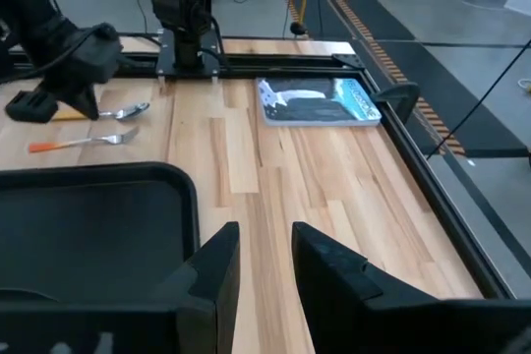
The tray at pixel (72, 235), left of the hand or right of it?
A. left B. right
A
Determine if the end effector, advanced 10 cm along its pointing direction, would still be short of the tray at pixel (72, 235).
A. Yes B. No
A
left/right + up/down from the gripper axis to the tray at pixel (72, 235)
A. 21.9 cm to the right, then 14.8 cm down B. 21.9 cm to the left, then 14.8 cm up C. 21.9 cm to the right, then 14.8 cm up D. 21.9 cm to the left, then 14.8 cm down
D
